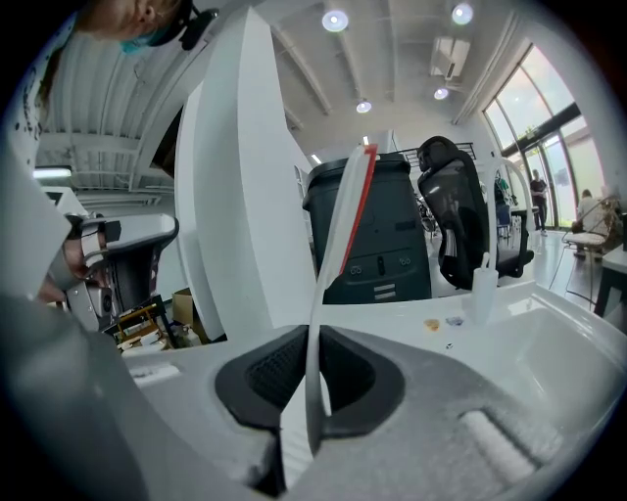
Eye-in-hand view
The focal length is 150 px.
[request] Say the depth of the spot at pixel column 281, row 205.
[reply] 353 millimeters.
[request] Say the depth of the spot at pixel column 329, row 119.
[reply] 4334 millimeters.
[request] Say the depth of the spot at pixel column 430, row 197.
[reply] 751 millimeters.
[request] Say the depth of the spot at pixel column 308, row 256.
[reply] 451 millimeters.
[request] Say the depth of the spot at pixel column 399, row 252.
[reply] 602 millimeters.
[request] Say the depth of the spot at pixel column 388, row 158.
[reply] 518 millimeters.
